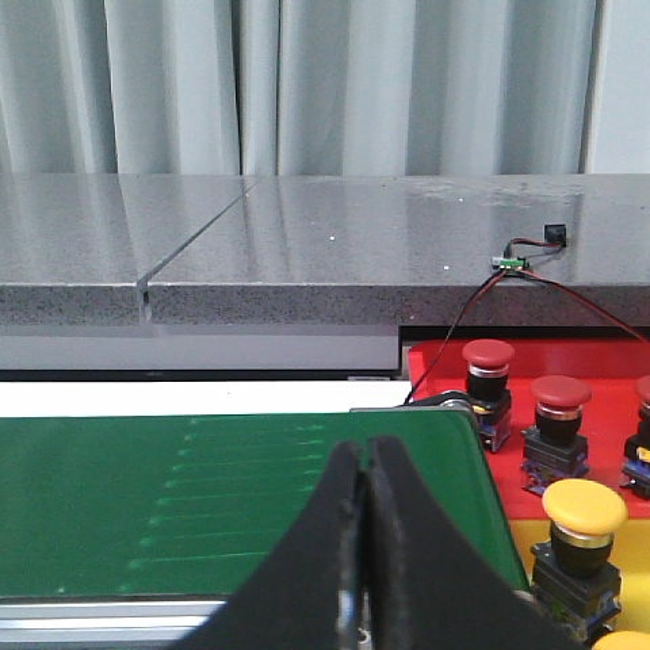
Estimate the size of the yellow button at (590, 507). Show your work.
Physical span ≈ 3.7 cm
Opposite edges: (543, 507), (626, 507)
Span in pixels = 626 − 543 = 83 px
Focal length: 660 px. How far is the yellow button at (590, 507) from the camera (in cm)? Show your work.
Distance = focal length × physical span ÷ span in pixels = 660 × 3.7 ÷ 83 = 29.4 cm
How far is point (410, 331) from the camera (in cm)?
60.8
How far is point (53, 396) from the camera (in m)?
0.60
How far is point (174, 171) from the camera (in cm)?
122.3
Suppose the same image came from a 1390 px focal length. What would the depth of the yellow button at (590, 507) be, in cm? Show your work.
Distance = focal length × physical span ÷ span in pixels = 1390 × 3.7 ÷ 83 = 62.0 cm
